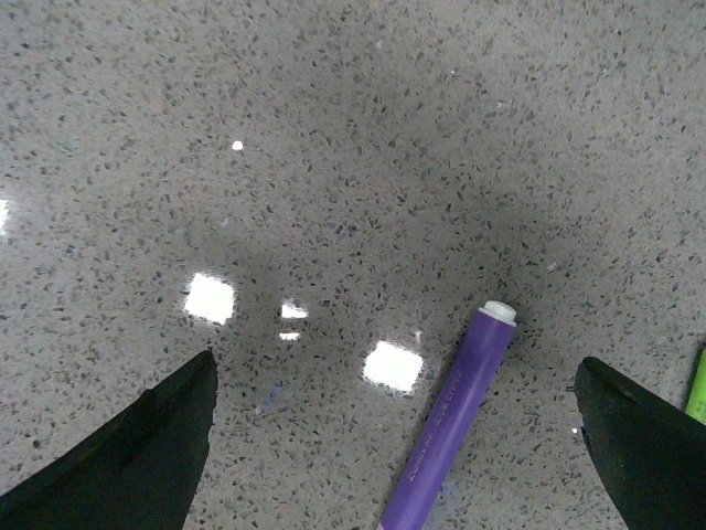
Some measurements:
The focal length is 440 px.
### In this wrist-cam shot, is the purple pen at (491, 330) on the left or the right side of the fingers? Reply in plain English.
Hmm, right.

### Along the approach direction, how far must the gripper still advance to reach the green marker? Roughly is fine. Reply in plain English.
47 mm along the approach axis.

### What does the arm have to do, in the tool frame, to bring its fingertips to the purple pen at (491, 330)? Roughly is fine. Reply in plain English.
It's 41 mm to the right, 28 mm down and 48 mm forward in the gripper's frame.

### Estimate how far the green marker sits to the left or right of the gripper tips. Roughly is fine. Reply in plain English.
128 mm to the right, approximately.

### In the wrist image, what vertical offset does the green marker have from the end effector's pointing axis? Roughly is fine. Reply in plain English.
60 mm down relative to the gripper axis.

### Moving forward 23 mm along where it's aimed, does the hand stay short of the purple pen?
yes

